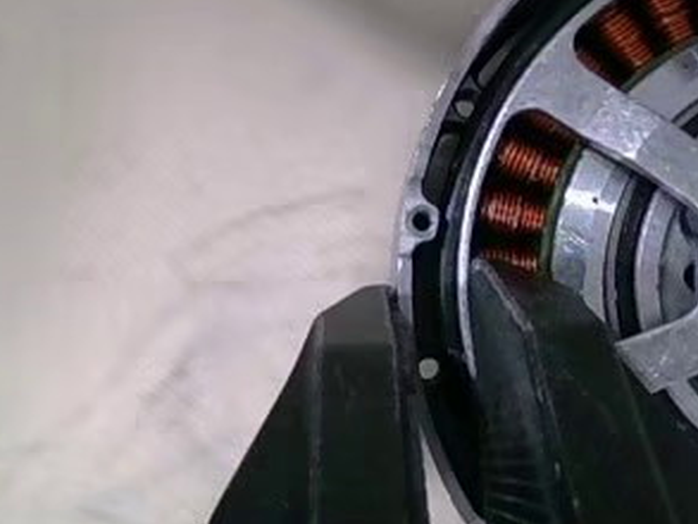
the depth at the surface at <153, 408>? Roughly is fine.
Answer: 6 inches.
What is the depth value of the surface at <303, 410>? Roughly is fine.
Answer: 3 inches.
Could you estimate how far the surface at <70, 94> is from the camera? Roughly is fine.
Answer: 6 inches.
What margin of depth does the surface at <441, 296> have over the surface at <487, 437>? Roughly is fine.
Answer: 1 inch.
